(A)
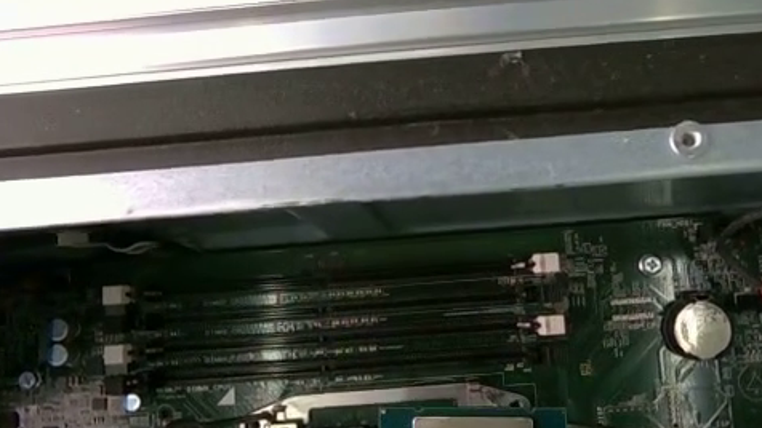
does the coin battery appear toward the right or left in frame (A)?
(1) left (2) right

2

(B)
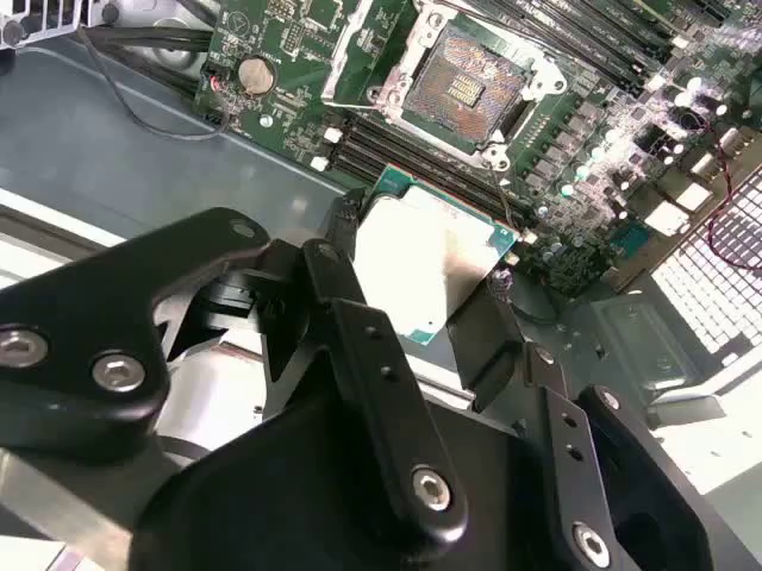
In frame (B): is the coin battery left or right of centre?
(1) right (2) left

2

